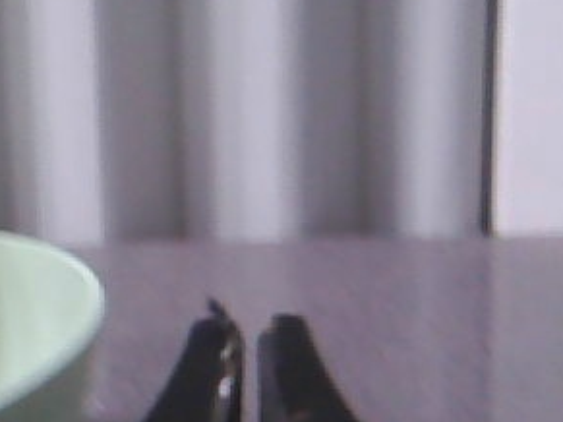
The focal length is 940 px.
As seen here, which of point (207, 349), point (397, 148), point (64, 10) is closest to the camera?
point (207, 349)

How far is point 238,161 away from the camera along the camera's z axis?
0.681 m

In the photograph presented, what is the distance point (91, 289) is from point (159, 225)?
0.417m

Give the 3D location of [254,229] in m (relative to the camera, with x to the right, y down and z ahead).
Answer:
(-0.019, 0.013, 0.662)

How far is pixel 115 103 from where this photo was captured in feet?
2.160

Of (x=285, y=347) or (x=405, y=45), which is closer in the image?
(x=285, y=347)

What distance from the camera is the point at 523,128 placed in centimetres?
66.0

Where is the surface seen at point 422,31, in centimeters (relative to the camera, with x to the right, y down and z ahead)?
(9.8, -12.4, 65.1)

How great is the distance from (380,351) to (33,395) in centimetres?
25.7

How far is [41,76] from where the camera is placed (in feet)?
2.173

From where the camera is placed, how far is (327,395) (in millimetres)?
95

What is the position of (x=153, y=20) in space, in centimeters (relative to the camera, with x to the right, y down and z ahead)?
(-9.1, -13.5, 66.0)

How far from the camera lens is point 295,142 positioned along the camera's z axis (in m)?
0.663

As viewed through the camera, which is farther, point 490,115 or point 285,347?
point 490,115

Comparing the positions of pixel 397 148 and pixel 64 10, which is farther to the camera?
pixel 397 148

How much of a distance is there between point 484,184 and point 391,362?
27.5 cm

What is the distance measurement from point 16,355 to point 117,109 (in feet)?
1.133

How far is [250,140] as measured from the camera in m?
0.672

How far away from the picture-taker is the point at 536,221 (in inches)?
26.67

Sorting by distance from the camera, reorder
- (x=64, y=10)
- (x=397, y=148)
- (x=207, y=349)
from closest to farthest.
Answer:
(x=207, y=349)
(x=64, y=10)
(x=397, y=148)

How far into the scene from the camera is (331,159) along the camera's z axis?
0.682 metres

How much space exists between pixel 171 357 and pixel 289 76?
0.258 m

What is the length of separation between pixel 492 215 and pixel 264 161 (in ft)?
0.546
